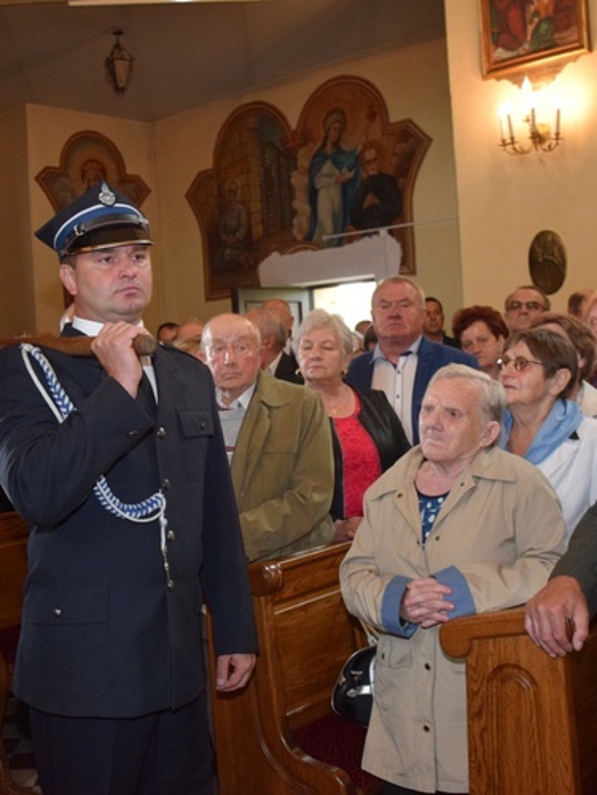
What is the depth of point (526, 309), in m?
6.293
